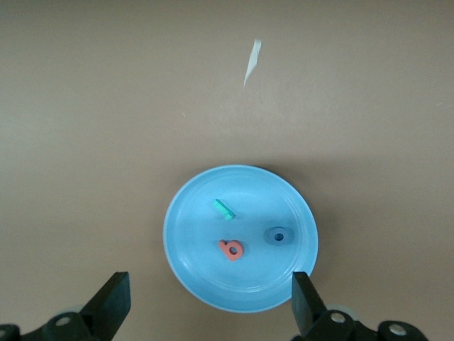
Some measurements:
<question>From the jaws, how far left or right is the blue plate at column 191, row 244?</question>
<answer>Left by 42 mm</answer>
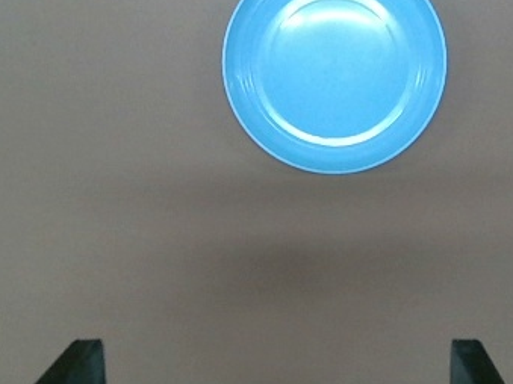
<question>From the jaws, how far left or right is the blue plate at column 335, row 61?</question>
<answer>Right by 27 mm</answer>
